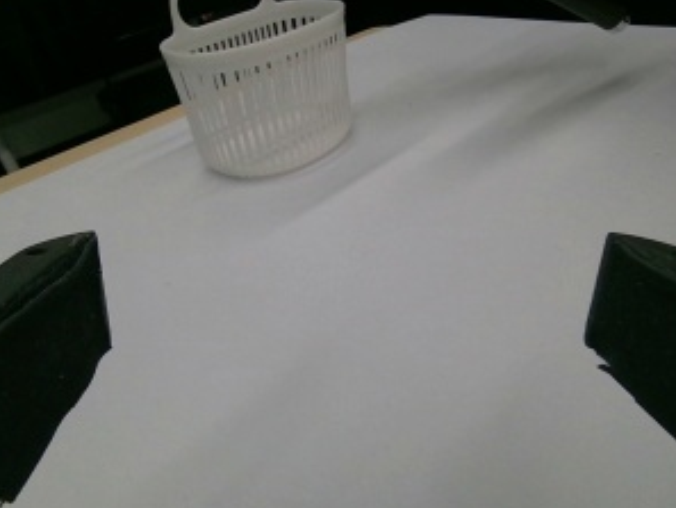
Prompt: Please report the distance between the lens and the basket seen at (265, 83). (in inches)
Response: about 12.5in

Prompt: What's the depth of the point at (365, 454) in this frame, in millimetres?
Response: about 181mm

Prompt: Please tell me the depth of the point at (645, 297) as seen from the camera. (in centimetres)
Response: about 8.3cm

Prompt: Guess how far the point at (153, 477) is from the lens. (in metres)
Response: about 0.181m

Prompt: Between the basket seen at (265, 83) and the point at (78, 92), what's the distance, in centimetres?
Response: about 145.6cm

